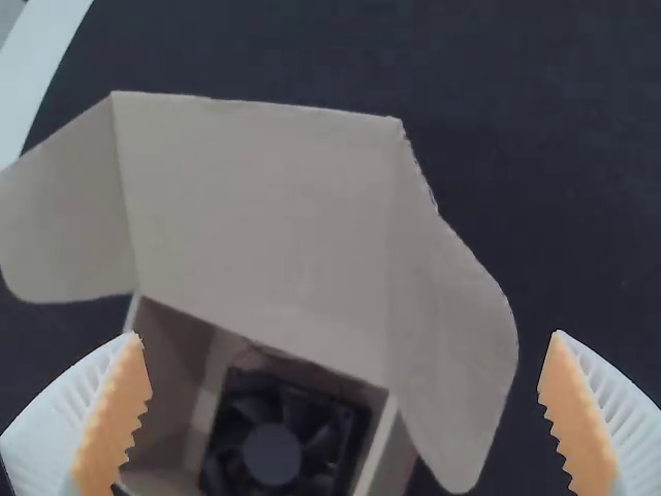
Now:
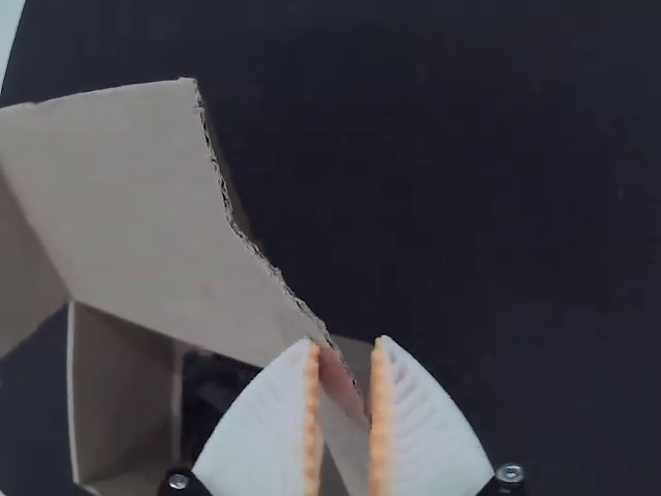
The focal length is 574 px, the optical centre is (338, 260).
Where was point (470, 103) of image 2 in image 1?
[514, 199]
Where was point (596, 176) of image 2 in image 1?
[605, 269]
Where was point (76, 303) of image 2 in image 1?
[142, 296]
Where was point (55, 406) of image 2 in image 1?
hidden
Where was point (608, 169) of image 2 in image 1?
[615, 265]
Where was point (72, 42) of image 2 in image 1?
[138, 65]
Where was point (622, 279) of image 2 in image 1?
[615, 350]
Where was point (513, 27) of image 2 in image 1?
[557, 143]
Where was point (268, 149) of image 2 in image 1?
hidden
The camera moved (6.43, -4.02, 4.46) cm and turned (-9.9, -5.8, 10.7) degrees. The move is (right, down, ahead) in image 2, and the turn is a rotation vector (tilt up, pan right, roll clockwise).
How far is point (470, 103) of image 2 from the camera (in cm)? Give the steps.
Match in image 1: (514, 199)
Lens distortion: too large to triangulate
Depth ≈ 28.0 cm
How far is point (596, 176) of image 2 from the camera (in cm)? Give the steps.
Match in image 1: (605, 269)
Lens distortion: too large to triangulate
Depth ≈ 24.8 cm
